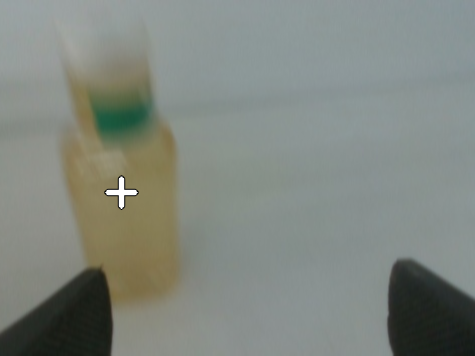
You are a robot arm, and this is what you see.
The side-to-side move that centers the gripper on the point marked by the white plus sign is 6.4 cm left.
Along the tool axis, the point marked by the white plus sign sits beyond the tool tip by 12.7 cm.
